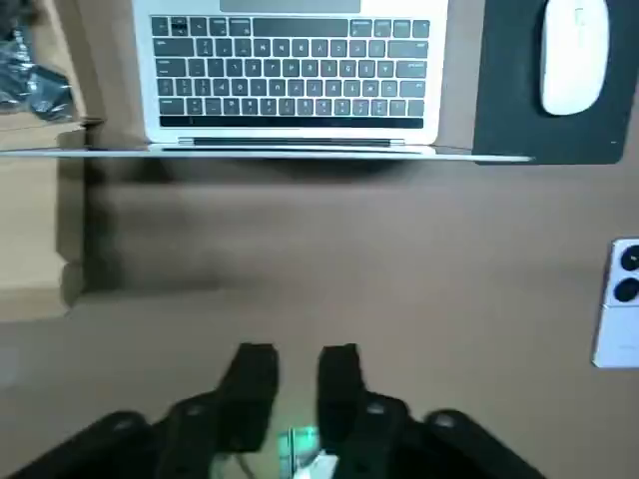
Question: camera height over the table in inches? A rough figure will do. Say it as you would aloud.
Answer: Seventeen inches.

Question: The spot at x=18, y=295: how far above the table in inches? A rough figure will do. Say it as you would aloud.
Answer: Four inches.

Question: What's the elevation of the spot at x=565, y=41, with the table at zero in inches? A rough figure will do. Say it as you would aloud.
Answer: One inch.

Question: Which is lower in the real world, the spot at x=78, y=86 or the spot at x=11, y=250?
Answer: The spot at x=78, y=86.

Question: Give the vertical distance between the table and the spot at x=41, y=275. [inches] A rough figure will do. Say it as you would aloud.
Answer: Four inches.

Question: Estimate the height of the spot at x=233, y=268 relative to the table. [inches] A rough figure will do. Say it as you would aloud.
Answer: Zero inches.

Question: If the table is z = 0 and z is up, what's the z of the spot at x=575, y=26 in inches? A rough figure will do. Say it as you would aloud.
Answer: One inch.

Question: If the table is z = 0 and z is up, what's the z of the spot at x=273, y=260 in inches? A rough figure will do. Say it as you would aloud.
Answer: Zero inches.

